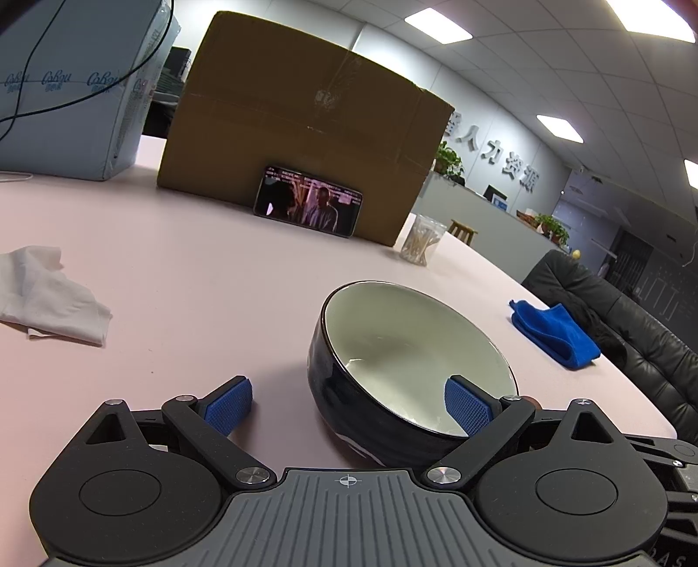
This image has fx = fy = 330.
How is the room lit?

Brightly, by ceiling light panels.

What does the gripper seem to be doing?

It seems to be reaching for or handling a bowl on the table.

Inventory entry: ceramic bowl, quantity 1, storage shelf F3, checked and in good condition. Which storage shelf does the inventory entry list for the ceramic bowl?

The entry lists shelf F3.

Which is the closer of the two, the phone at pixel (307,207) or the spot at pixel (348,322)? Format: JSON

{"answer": "spot at pixel (348,322)"}

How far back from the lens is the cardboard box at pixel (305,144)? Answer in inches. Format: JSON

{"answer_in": 17.8}

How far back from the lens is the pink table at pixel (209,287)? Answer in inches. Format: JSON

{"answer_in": 9.5}

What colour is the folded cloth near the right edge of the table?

The folded cloth is blue.

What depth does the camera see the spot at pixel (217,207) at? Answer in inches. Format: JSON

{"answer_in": 16.7}

